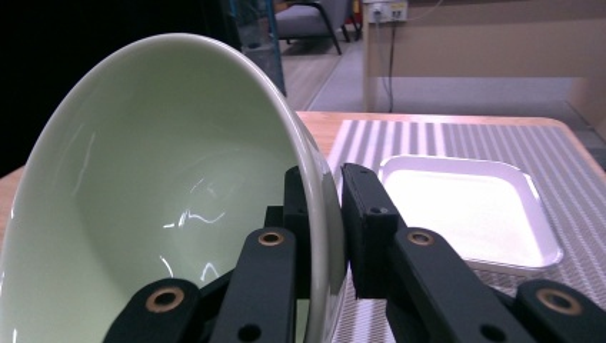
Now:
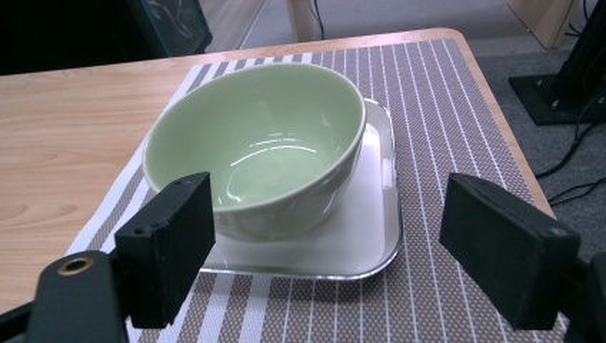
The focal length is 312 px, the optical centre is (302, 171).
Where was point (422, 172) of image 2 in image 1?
[556, 214]
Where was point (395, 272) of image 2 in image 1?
[552, 272]
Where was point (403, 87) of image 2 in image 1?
[525, 157]
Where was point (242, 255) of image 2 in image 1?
hidden
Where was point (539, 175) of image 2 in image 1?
out of view
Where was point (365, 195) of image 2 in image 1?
[515, 223]
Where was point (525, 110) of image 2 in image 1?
hidden
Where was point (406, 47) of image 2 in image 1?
[520, 129]
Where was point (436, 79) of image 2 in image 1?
[551, 154]
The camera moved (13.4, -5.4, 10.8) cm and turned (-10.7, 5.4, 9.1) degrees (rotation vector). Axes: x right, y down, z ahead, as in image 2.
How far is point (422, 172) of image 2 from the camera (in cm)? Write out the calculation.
In image 1: (556, 214)
Lens distortion: small
Without the rotation = (556, 214) rotated by (10.7, -5.4, -9.1) degrees = (510, 119)
Parallax in x = 510 - 422 = 88 px
Pixels from centre = 510 - 302 = 208 px
Depth = (focal length * move right - pixels from centre * move ahead) / parallax = (312 * 13.4 - 208 * 10.8) / 88 = (4180.8 - 2246.4) / 88 = 1934.4 / 88 = 22.0 cm
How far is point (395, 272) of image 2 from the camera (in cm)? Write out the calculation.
In image 1: (552, 272)
Lens distortion: small
Without the rotation = (552, 272) rotated by (10.7, -5.4, -9.1) degrees = (508, 172)
Parallax in x = 508 - 395 = 113 px
Pixels from centre = 508 - 302 = 206 px
Depth = (focal length * move right - pixels from centre * move ahead) / parallax = (312 * 13.4 - 206 * 10.8) / 113 = (4180.8 - 2224.8) / 113 = 1956 / 113 = 17.3 cm
